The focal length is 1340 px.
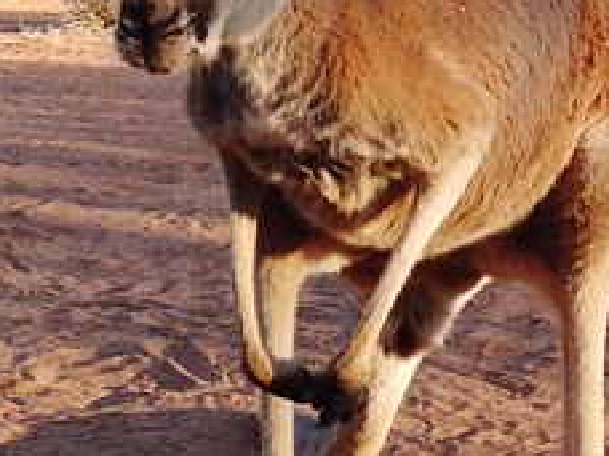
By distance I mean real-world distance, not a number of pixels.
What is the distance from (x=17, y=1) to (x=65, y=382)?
55.1 feet

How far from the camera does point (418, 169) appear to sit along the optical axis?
8.99 feet

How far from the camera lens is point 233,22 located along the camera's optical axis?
2.52 metres

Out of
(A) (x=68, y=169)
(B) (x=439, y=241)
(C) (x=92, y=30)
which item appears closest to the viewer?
(B) (x=439, y=241)

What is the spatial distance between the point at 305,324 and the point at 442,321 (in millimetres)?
2212

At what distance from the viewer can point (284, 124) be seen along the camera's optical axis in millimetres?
2637

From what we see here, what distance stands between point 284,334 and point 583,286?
759 millimetres

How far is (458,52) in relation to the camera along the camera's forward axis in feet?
9.53

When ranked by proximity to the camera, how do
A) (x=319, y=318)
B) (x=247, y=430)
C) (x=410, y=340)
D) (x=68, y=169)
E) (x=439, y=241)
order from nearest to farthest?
(x=439, y=241), (x=410, y=340), (x=247, y=430), (x=319, y=318), (x=68, y=169)

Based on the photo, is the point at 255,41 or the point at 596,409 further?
the point at 596,409

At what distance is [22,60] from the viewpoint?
1371 centimetres

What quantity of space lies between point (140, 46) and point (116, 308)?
12.3 ft

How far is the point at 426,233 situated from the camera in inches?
111

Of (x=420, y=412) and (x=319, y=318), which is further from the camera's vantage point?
(x=319, y=318)

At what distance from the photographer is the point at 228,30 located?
252cm

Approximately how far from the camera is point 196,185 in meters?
8.54

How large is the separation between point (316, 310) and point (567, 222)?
293 cm

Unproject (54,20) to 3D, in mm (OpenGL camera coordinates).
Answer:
(-3367, 2808, -17917)

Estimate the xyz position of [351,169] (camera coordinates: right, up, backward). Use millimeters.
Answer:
(96, 121, -2738)

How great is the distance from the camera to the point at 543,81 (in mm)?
3145

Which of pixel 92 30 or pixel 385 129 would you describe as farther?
pixel 92 30

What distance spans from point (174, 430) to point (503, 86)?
2.10 meters

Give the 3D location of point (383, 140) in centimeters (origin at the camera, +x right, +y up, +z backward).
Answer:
(16, 18, -268)
